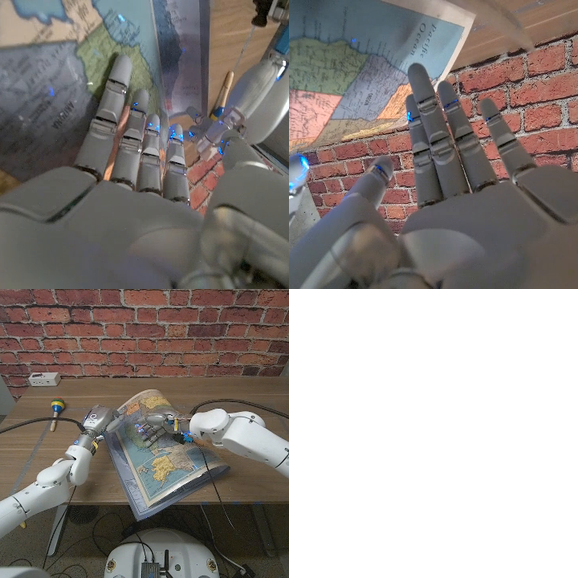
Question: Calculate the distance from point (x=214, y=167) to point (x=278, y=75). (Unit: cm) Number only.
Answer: 68.2

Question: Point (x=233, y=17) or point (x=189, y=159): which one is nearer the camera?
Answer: point (x=233, y=17)

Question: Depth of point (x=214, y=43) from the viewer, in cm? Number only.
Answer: 34.4

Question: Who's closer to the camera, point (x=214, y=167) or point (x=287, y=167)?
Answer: point (x=214, y=167)

